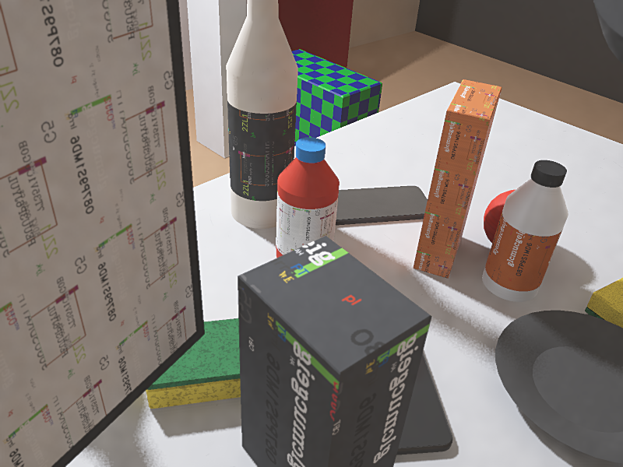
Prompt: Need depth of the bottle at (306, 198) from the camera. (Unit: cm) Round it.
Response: About 57 cm

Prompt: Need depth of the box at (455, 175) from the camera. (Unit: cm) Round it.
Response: About 56 cm

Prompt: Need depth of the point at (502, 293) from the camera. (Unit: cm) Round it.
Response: About 61 cm

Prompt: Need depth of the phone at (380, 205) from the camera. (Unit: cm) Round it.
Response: About 73 cm

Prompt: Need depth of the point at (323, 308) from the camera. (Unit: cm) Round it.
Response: About 33 cm

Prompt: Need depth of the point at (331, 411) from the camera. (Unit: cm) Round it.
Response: About 31 cm

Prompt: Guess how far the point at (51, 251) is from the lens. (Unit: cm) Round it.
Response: About 25 cm

